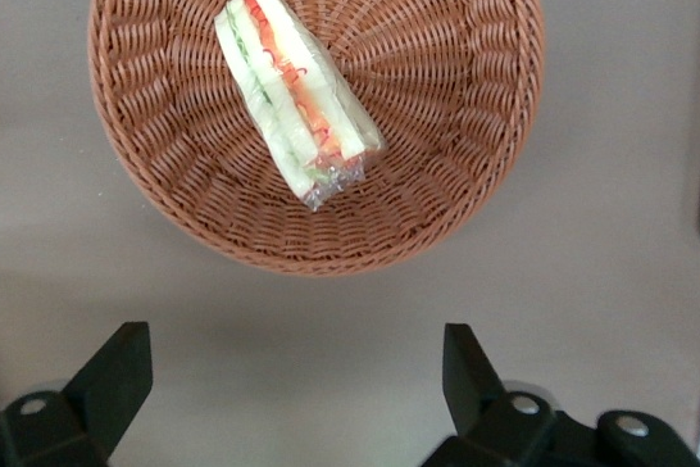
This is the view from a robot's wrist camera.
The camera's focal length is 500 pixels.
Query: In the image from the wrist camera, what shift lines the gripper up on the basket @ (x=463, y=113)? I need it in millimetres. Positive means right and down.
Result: 106, -60
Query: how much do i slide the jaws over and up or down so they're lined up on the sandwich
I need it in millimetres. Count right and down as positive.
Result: -12, -76
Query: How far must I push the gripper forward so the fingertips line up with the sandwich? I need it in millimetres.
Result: 133
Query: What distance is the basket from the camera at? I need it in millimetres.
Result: 367
